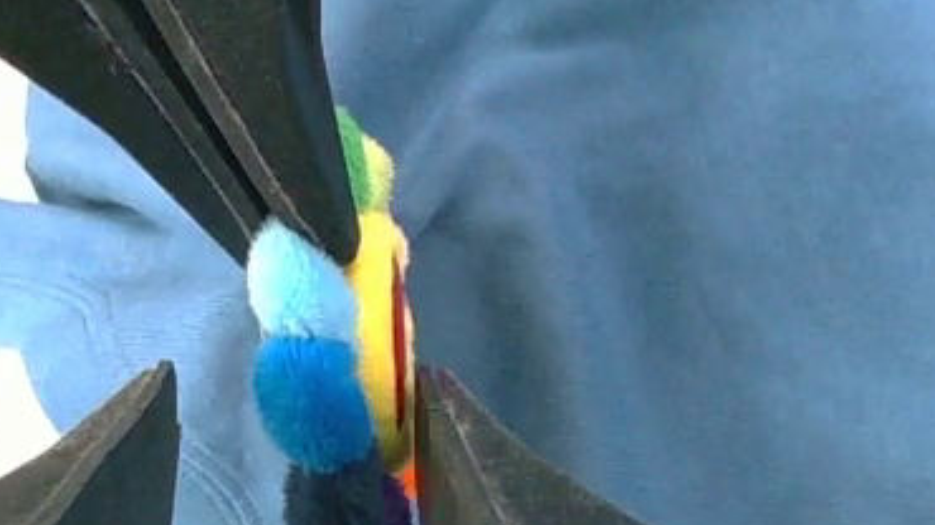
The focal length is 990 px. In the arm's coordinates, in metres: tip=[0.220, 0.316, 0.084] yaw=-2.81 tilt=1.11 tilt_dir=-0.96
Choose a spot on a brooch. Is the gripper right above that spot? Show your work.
Brooch: pixel (319, 400)
Spot straight below the gripper: (462, 403)
Gap right in the image ≈ 0.019 m, ignoring height (the point only appears left of the landing spot because of the viewpoint)
Gap up in the image ≈ -0.002 m
Image right, in the arm's axes = (cos(yaw), sin(yaw)) = (cos(-2.81), sin(-2.81)) = (-0.946, -0.326)
Image up, in the arm's axes = (-sin(yaw), cos(yaw)) = (0.326, -0.946)
Move = gap right × image right + gap up × image up = 0.019 × (-0.946, -0.326) + (-0.002) × (0.326, -0.946) = (-0.019, -0.004) m
Goal = tip + move = (0.220, 0.316) + (-0.019, -0.004) = (0.201, 0.312) m
Length of the move = √((-0.019)² + (-0.004)²) = 0.019 m
Lined up (within 0.02 m)? 0.019 < 0.02, so yes
